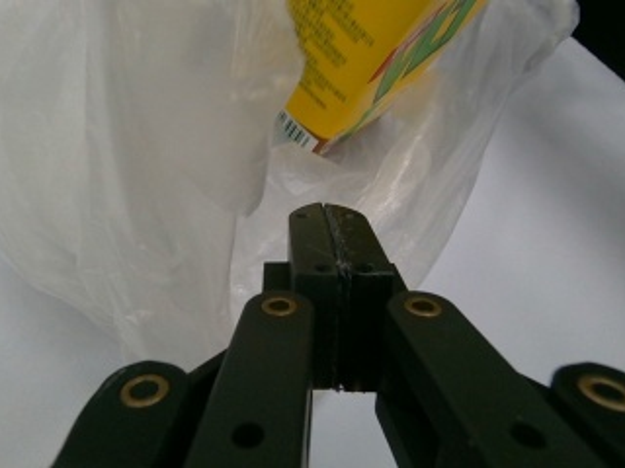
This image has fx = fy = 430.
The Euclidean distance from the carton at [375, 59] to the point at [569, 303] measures 16.0 centimeters.
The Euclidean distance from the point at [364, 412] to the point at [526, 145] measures 18.9 centimeters.
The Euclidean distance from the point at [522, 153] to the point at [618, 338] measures 10.6 centimeters.
